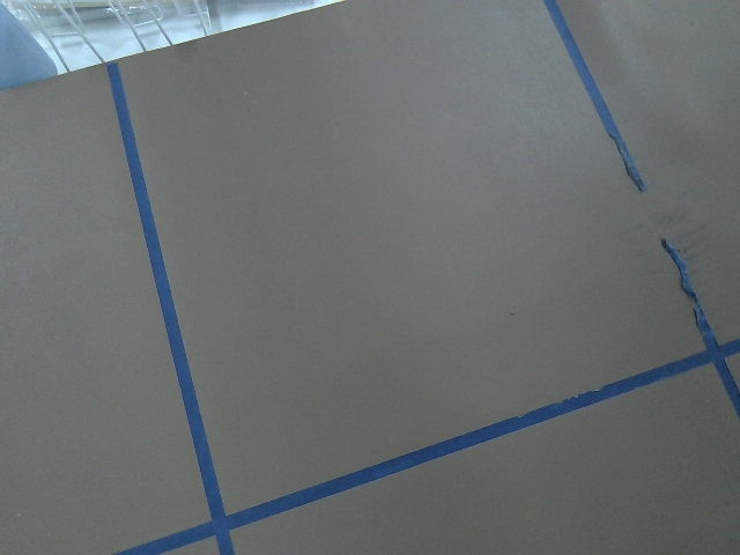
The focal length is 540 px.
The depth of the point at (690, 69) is 48.7 cm.
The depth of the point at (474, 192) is 45.3 cm.
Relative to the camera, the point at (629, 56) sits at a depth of 48.9 cm.
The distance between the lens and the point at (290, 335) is 42.0 cm.
